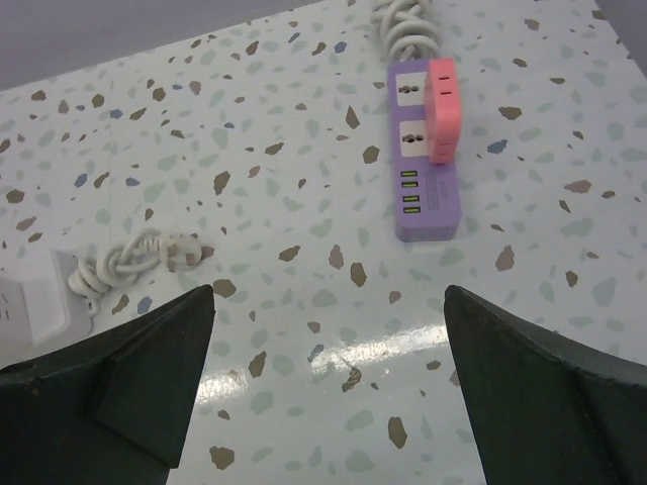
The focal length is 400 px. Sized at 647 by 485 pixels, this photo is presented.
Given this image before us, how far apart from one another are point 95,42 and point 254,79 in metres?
0.21

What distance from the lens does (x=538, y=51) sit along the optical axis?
375 mm

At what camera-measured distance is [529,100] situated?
0.36 metres

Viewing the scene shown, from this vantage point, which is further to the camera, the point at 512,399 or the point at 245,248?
the point at 245,248

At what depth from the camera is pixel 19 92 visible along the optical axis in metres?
0.45

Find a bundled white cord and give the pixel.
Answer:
(136,258)

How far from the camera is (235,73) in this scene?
16.33 inches

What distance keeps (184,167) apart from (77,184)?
0.11 m

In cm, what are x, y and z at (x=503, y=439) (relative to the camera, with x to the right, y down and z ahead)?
(4.3, 4.8, 9.8)

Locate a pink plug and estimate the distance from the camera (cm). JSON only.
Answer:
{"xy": [442, 96], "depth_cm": 26.3}

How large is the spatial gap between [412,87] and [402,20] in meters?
0.07

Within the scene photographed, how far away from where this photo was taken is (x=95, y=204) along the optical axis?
38.0cm

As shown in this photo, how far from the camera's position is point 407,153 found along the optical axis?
0.32 meters

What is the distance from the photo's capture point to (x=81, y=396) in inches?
2.82

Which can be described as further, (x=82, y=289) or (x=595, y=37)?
(x=595, y=37)

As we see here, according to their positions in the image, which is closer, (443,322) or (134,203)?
(443,322)

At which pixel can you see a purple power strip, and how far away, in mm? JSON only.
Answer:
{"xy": [425, 172], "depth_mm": 311}

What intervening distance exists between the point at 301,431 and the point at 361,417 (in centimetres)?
4.4

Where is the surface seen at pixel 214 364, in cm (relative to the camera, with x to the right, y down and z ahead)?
(-9.2, 9.1, 31.1)

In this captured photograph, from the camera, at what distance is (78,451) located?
0.233 ft
